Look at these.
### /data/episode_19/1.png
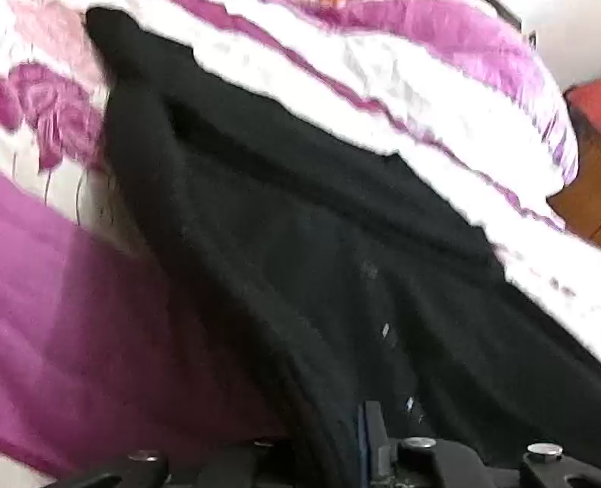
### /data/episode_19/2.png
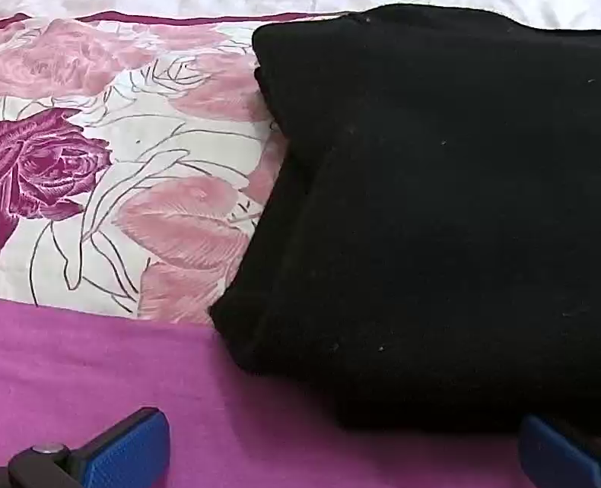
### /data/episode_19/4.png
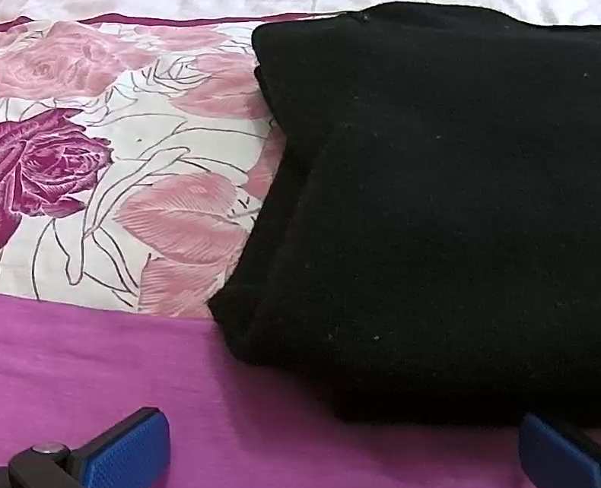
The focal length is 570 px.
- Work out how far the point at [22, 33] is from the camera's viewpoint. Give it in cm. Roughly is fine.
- Approx. 38 cm.
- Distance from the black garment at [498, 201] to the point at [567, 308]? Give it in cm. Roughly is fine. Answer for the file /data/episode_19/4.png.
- Approx. 4 cm.
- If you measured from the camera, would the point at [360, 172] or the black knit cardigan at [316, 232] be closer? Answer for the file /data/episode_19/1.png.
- The black knit cardigan at [316, 232].
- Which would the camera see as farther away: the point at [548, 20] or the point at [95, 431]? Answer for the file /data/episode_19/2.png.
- The point at [548, 20].
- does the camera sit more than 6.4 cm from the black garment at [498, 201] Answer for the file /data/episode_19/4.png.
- Yes.
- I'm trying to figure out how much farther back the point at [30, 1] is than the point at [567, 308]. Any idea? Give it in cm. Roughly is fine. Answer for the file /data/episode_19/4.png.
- Approx. 30 cm.
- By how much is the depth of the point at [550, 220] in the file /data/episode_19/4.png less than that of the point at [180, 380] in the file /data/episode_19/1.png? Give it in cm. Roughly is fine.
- 6 cm.
